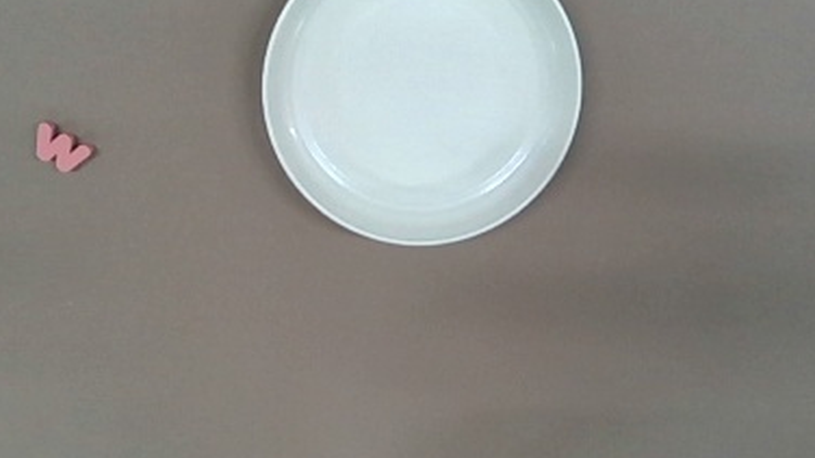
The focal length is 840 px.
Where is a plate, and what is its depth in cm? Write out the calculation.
Pixel: (421, 61)
Opposite edges: (263, 86), (579, 86)
Size in pixels = 579 - 263 = 316 px
Actual size ≈ 19.7 cm
Depth = focal length · actual size / size in pixels = 840 · 19.7 / 316 = 52.4 cm
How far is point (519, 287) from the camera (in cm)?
59.1
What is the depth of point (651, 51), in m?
0.539
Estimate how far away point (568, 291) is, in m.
0.593
